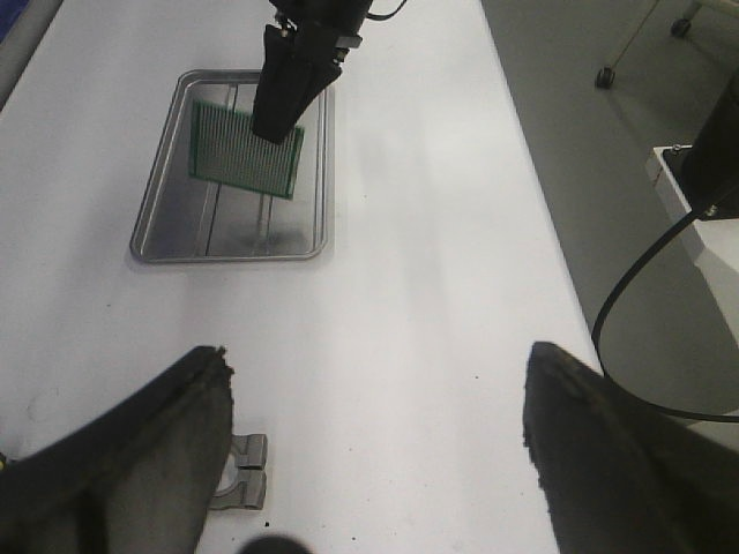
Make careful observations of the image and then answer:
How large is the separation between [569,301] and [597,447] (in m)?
0.34

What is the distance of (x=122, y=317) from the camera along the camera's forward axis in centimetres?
39.7

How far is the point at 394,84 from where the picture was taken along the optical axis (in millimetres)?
565

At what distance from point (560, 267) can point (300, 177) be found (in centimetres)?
22.2

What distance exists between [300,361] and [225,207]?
154mm

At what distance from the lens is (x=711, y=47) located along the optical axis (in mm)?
1870

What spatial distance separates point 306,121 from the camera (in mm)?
527

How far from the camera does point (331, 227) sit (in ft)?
1.47

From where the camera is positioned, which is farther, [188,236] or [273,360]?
[188,236]

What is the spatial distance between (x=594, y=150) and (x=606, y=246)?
1.115 feet

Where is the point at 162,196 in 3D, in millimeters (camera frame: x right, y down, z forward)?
(-171, -45, 466)

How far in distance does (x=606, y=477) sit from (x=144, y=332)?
362 millimetres

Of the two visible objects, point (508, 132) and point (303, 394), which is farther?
point (508, 132)

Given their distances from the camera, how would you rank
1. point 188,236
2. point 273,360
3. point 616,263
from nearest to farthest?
point 273,360
point 188,236
point 616,263

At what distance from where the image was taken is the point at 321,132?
51.8cm

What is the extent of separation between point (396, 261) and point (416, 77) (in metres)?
0.23

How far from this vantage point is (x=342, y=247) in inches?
17.19

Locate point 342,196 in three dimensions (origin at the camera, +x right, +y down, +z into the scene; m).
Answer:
(-0.023, -0.045, 0.470)

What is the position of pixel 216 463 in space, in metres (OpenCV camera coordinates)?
(-0.028, 0.039, 0.105)

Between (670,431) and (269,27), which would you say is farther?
(269,27)

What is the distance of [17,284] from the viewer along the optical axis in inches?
16.29

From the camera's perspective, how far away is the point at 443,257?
16.94 inches

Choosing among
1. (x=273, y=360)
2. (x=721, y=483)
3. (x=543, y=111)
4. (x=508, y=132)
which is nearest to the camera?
(x=721, y=483)
